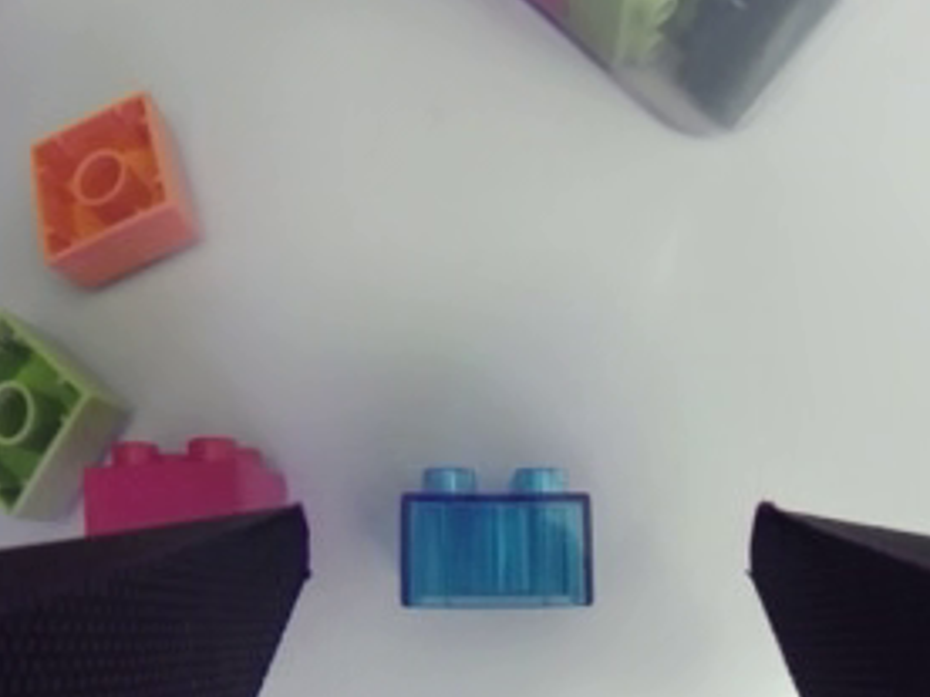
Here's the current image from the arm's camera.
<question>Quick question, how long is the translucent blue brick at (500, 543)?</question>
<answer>1.2 inches</answer>
